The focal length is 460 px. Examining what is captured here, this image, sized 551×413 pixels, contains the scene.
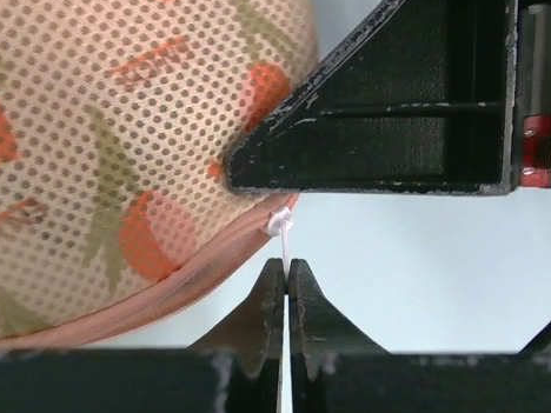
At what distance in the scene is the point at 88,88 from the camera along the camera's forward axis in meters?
0.120

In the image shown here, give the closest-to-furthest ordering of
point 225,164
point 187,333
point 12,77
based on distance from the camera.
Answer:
1. point 12,77
2. point 225,164
3. point 187,333

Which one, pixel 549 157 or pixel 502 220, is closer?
pixel 549 157

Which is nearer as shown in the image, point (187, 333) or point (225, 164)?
point (225, 164)

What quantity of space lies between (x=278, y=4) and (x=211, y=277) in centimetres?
8.9

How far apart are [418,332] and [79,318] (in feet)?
0.599

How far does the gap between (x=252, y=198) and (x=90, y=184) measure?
47mm

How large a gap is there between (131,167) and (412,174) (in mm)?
78

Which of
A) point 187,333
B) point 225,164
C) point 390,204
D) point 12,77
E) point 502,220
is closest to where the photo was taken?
point 12,77

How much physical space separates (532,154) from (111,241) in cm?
11.7

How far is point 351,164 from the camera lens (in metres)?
0.130

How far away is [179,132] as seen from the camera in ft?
0.436

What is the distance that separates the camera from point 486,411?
3.1cm

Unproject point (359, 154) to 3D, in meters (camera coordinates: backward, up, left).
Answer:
(-0.130, 0.015, -0.024)

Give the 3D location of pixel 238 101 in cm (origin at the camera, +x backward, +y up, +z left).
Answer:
(-14.1, 3.2, 1.1)

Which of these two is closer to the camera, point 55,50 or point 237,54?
point 55,50

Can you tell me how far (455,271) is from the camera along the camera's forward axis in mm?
262

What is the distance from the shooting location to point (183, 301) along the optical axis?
145 mm

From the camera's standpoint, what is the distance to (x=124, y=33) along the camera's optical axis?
125 millimetres

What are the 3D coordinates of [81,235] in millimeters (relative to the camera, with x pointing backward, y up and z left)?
(-124, -8, 51)

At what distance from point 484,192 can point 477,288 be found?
0.561 feet

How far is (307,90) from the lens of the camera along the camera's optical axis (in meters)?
0.130

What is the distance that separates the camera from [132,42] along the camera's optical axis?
12.7cm
